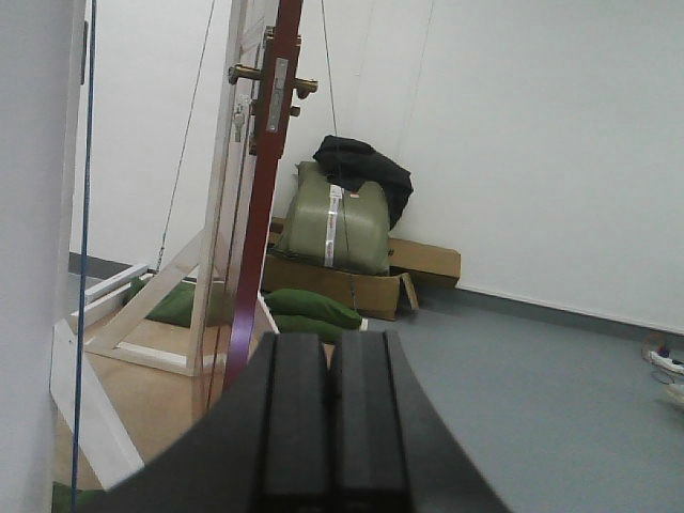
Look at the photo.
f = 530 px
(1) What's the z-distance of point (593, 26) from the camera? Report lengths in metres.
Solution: 3.06 m from the camera.
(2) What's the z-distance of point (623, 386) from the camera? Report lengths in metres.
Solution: 2.64 m from the camera.
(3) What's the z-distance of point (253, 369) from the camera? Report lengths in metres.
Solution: 0.10 m from the camera.
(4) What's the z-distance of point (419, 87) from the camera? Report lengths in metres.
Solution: 3.27 m from the camera.
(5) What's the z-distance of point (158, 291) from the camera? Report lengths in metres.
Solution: 1.96 m from the camera.
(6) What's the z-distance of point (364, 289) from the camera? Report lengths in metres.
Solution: 2.91 m from the camera.
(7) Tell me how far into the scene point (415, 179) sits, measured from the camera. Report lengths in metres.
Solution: 3.38 m or so.
